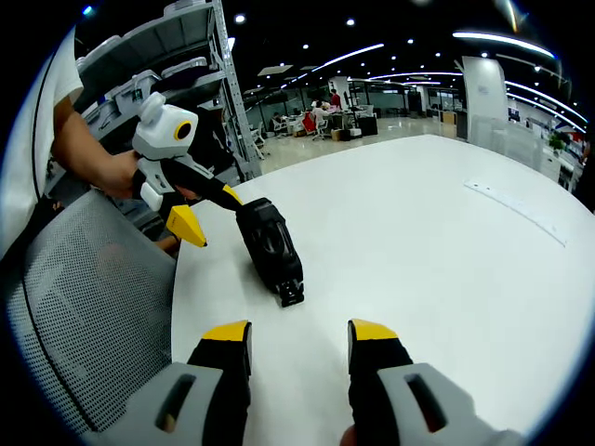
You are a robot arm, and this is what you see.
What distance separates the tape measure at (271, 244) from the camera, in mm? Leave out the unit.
186
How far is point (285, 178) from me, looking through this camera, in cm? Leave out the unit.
50.5
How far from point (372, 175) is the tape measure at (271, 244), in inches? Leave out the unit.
13.2
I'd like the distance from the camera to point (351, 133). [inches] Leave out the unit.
165.0
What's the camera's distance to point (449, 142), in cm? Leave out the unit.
62.5
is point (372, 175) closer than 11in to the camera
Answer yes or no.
no
